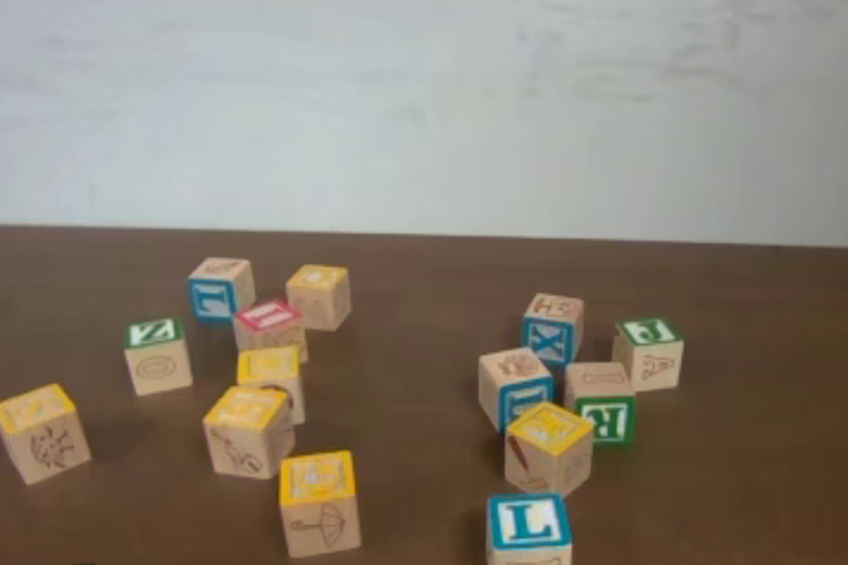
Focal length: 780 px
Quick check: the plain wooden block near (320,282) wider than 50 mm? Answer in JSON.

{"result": false}

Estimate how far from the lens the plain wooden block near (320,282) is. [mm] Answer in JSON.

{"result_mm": 499}

